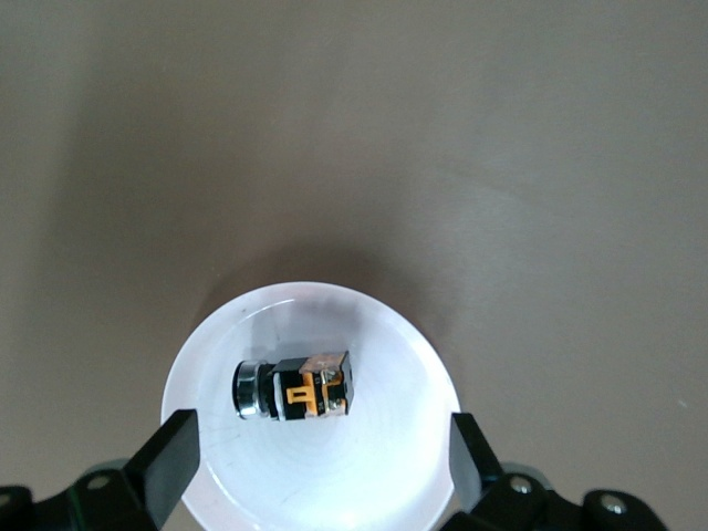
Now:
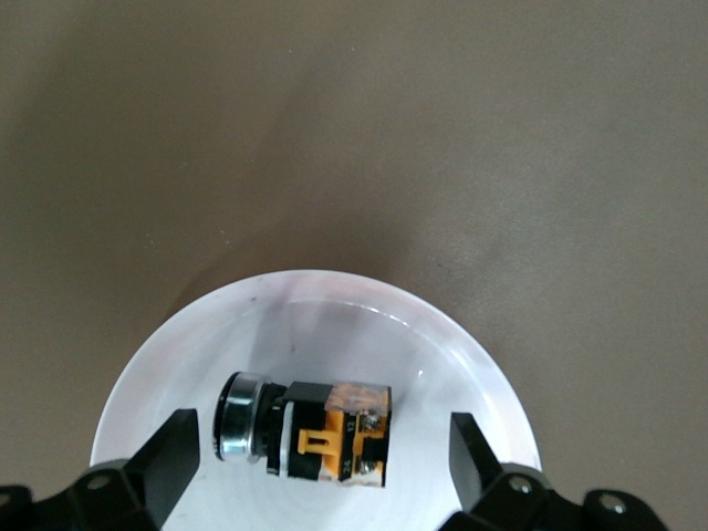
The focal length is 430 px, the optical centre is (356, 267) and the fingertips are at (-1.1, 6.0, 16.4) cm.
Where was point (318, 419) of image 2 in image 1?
[296, 380]
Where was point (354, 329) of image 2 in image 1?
[316, 316]
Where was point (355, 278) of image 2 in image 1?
[309, 284]
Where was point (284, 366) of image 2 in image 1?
[275, 350]
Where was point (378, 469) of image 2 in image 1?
[342, 404]
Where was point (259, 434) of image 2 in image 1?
[262, 397]
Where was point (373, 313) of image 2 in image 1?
[326, 304]
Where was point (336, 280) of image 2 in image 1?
[297, 287]
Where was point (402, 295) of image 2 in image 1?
[342, 290]
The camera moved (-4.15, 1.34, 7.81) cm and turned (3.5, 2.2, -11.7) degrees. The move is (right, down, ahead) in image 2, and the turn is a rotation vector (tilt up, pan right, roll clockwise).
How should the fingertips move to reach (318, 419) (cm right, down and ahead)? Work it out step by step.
In image 1: (296, 380)
Lens distortion: small
Without the rotation = (296, 380) rotated by (-3.5, -2.2, 11.7) degrees = (253, 393)
Parallax in x = 253 - 318 = -65 px
Pixels from centre = 253 - 356 = -103 px
Depth = (focal length × move right - pixels from centre × move ahead) / parallax = (430 × (-4.15) - (-103) × 7.81) / (-65) = (-1784.5 - (-804.43)) / (-65) = -980.07 / (-65) = 15.1 cm
Right of the camera = (x - centre x) × depth / focal length = (318 - 356) × 15.1 / 430 = -1.3 cm
Down from the camera = (y - centre y) × depth / focal length = (419 - 267) × 15.1 / 430 = 5.3 cm
From the fingertips = (right, down, depth) - fingertips = (-1.3, 5.3, 15.1) - (-1.1, 6.0, 16.4) = (-0.2, -0.7, -1.3) cm
Would the fingertips close on that exact spot? yes
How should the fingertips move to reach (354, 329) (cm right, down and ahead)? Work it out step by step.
In image 1: (316, 316)
Lens distortion: small
Without the rotation = (316, 316) rotated by (-3.5, -2.2, 11.7) degrees = (287, 332)
Parallax in x = 287 - 354 = -67 px
Pixels from centre = 287 - 356 = -69 px
Depth = (focal length × move right - pixels from centre × move ahead) / parallax = (430 × (-4.15) - (-69) × 7.81) / (-67) = (-1784.5 - (-538.89)) / (-67) = -1245.61 / (-67) = 18.6 cm
Right of the camera = (x - centre x) × depth / focal length = (354 - 356) × 18.6 / 430 = -0.1 cm
Down from the camera = (y - centre y) × depth / focal length = (329 - 267) × 18.6 / 430 = 2.7 cm
From the fingertips = (right, down, depth) - fingertips = (-0.1, 2.7, 18.6) - (-1.1, 6.0, 16.4) = (1.0, -3.3, 2.2) cm
Would the fingertips close on that exact spot? no
